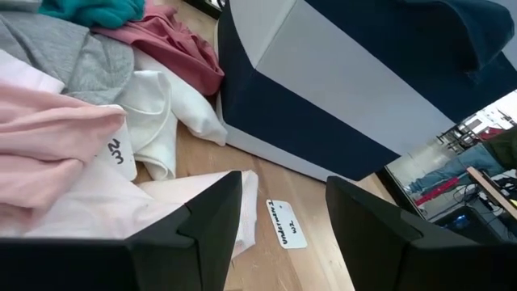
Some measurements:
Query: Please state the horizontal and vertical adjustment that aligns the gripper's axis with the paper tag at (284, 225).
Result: 1.7cm right, then 10.5cm down
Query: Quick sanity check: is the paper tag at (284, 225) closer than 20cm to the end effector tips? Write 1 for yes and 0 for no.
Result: 1
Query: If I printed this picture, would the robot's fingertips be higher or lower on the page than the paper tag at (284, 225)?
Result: higher
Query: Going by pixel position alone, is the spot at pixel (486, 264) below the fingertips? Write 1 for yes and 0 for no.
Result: 1
